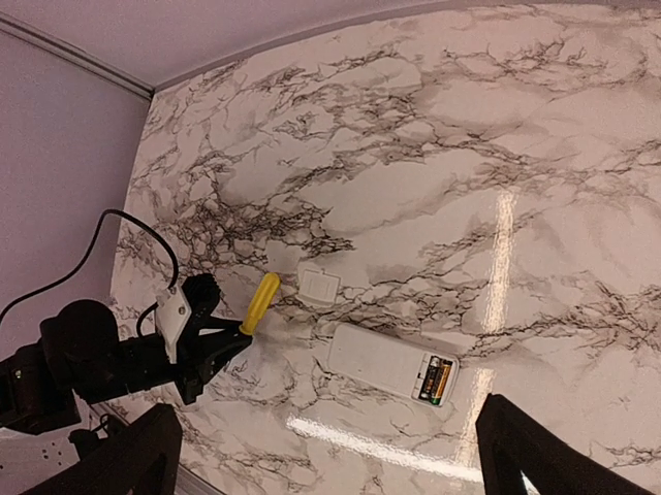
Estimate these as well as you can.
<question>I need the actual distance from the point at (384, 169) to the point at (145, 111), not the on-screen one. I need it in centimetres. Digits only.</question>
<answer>69.1</answer>
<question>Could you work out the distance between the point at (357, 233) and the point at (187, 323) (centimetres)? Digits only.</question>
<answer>20.3</answer>
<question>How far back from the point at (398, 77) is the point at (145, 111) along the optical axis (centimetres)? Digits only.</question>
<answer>37.9</answer>
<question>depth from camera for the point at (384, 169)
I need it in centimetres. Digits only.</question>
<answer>38.8</answer>
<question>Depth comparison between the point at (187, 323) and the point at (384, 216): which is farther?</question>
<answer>point at (384, 216)</answer>
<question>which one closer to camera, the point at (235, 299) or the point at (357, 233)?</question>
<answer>point at (357, 233)</answer>
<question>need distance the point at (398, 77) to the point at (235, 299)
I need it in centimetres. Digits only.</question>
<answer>35.5</answer>
